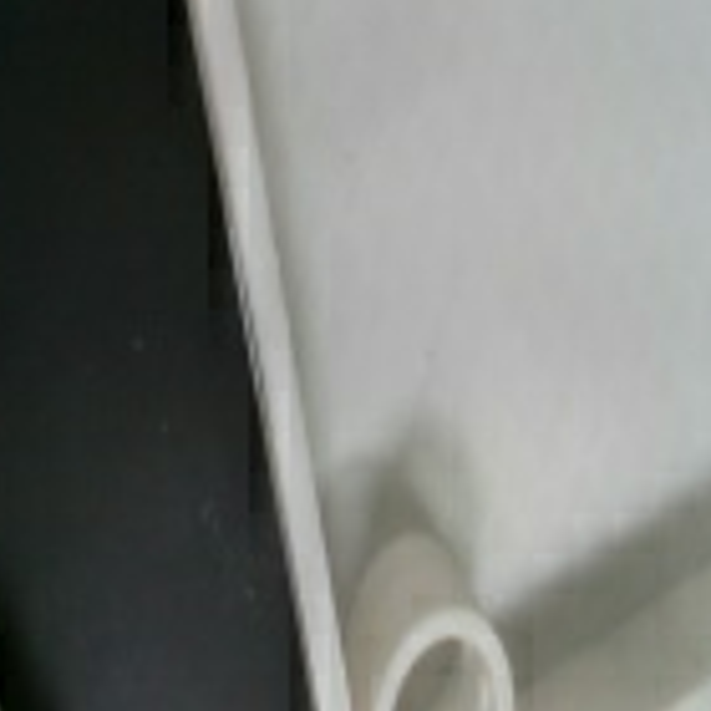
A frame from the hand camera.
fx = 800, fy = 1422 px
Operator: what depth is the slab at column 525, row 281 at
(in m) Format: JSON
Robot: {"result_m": 0.193}
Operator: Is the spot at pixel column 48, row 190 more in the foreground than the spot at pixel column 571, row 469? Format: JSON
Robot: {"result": true}
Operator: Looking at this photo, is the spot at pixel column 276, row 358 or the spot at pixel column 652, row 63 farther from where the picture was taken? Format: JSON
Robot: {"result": "spot at pixel column 652, row 63"}
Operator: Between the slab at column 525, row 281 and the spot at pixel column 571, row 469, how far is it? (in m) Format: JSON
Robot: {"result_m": 0.032}
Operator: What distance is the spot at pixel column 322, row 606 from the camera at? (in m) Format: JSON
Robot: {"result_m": 0.161}
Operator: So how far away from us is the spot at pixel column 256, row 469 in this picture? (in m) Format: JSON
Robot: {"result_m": 0.185}
